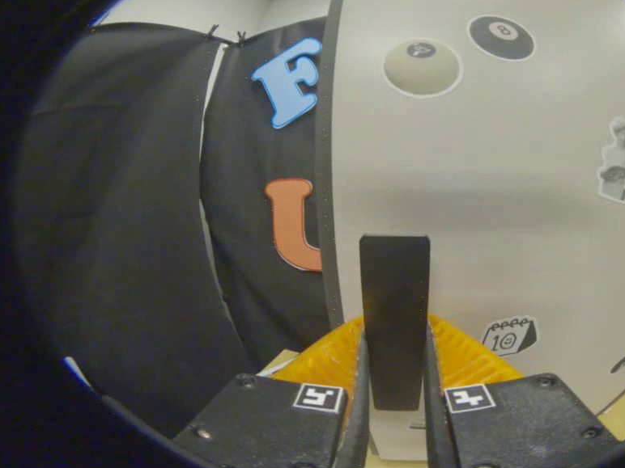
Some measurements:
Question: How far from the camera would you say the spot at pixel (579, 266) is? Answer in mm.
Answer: 96 millimeters

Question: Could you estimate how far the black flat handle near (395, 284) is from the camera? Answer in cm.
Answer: 10.7 centimeters

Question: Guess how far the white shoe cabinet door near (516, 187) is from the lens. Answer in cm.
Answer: 10.6 centimeters

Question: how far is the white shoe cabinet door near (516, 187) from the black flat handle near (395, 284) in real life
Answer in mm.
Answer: 88 millimeters

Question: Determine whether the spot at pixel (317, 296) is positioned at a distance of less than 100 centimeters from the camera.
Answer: yes

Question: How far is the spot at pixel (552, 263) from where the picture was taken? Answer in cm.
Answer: 10.5 centimeters

